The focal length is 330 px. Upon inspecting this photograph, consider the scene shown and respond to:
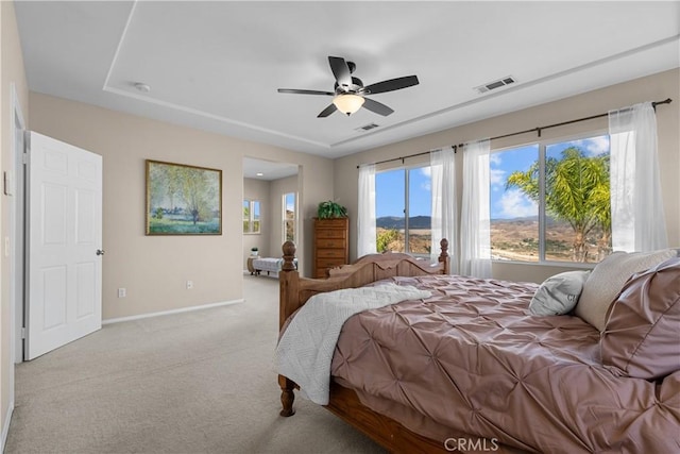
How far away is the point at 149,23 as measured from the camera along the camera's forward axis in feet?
8.29

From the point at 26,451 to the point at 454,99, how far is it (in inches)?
179

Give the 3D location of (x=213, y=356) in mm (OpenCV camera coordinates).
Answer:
(-1169, 1194, 3082)

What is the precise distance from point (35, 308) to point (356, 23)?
3781mm

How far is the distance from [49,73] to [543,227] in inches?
217

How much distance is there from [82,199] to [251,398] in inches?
117

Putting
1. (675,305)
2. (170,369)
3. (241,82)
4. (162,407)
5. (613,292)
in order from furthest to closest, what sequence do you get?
(241,82) → (170,369) → (162,407) → (613,292) → (675,305)

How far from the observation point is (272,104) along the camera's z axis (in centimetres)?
408

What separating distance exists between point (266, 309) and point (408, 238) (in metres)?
2.55

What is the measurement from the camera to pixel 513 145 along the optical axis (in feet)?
13.9

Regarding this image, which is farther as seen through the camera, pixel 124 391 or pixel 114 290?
pixel 114 290

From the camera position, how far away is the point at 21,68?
291cm

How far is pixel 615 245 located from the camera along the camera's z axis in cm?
334

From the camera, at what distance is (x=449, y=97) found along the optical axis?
385 cm

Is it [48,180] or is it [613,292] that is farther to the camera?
[48,180]

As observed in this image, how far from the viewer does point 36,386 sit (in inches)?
97.7

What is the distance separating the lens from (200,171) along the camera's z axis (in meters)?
4.98

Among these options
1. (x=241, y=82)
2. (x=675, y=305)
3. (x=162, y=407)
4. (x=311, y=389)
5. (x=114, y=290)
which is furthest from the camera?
(x=114, y=290)

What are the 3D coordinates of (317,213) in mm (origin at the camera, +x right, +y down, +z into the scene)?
(-444, -268, 6504)

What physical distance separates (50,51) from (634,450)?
4348 mm

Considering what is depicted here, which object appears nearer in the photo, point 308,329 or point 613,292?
point 613,292

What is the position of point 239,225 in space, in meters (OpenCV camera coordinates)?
(-1.64, -0.02, 5.45)

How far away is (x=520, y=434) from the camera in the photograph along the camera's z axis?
3.59 ft
